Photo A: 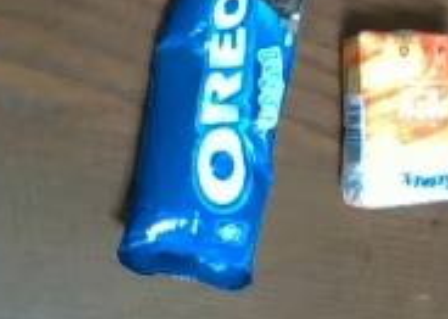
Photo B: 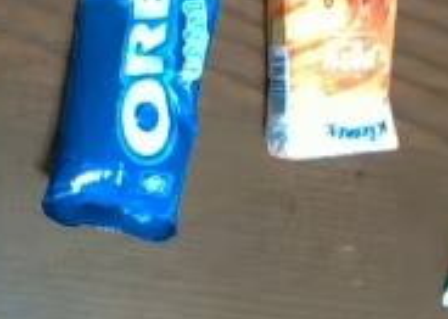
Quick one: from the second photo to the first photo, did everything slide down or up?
down
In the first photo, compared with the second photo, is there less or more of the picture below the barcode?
less
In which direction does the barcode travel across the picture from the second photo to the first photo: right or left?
right
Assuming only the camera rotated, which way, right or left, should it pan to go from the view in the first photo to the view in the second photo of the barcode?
right
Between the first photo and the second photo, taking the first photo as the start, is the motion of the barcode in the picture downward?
no
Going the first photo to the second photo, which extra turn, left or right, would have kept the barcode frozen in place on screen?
left
